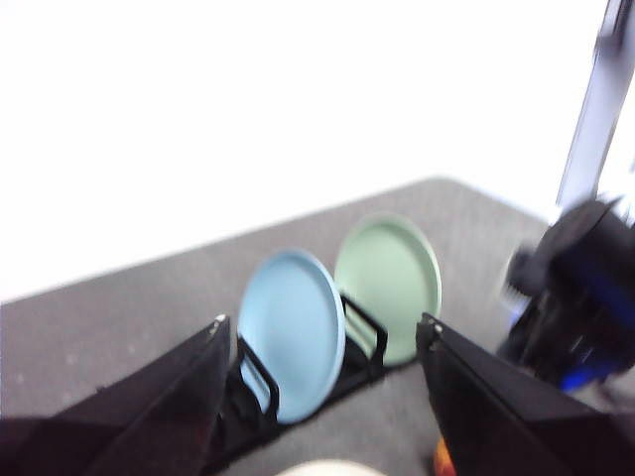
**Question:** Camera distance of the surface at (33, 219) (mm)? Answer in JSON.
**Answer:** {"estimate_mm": 733}

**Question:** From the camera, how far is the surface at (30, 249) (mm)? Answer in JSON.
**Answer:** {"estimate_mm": 751}

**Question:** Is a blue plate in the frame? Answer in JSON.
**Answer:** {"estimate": true}

